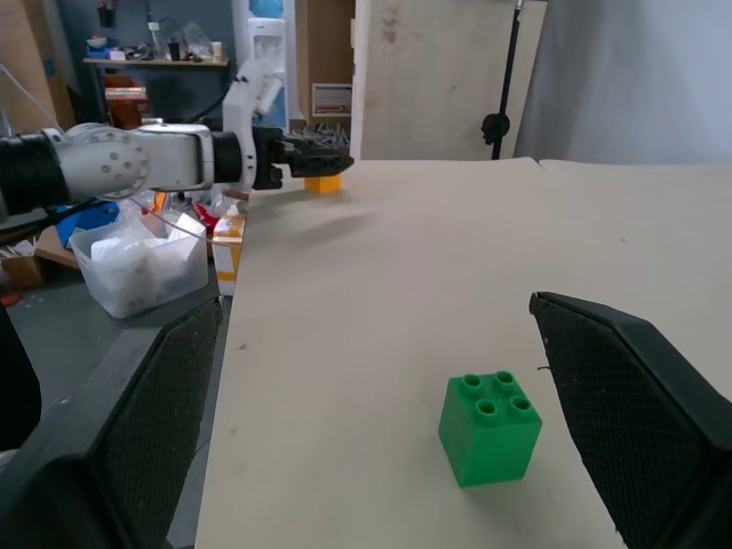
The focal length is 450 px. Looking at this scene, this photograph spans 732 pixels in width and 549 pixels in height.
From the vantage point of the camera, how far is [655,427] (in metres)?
0.06

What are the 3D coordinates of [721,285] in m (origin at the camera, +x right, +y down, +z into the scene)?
(0.289, 0.010, 0.357)

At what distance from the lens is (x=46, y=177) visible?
1.098 feet

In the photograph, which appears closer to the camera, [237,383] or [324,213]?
[237,383]

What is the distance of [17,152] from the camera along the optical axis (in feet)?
1.07

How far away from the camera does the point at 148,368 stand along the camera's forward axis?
0.07m

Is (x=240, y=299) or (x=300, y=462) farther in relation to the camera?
(x=240, y=299)

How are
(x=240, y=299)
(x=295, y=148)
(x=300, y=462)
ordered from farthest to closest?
(x=295, y=148), (x=240, y=299), (x=300, y=462)

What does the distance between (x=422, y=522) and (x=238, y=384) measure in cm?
12.3

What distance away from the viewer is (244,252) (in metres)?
0.40

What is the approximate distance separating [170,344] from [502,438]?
0.509 feet

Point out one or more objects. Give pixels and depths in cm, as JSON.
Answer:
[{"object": "green brick", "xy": [490, 423], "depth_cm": 18.5}]

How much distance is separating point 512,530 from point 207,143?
37.3 cm

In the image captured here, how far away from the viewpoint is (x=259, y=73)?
432mm

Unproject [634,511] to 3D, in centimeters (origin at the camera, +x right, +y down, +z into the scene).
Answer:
(4.2, 3.7, 6.8)

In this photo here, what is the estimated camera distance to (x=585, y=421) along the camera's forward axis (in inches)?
3.21

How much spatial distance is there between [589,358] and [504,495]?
147mm

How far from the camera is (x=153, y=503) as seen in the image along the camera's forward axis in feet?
0.21
